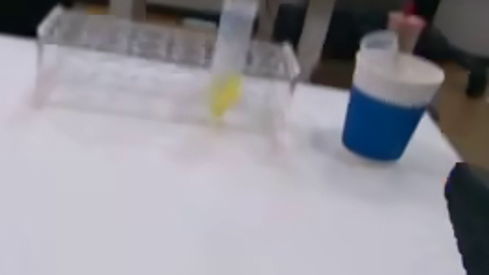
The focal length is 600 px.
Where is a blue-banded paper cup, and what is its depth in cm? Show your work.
Location: (399, 78)
Endpoints: (382, 159), (403, 56)
Size in the image = √((403 − 382)² + (159 − 56)²) = 105 px
Real size ≈ 9.8 cm
Depth = focal length × real size ÷ size in the image = 600 × 9.8 ÷ 105 = 56.0 cm
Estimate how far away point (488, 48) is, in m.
3.34
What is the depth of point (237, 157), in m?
0.54
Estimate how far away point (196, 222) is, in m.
0.45
